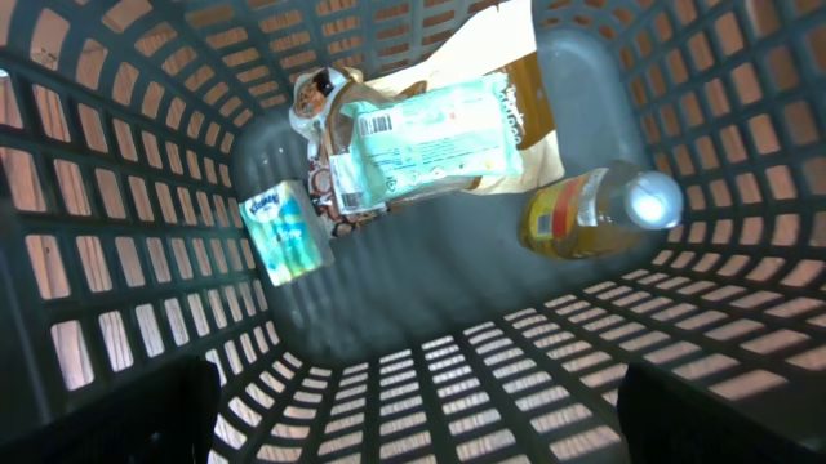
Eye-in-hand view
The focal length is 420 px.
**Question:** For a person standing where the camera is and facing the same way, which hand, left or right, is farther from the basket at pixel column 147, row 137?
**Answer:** Right

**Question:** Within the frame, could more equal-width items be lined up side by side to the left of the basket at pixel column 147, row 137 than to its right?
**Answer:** No

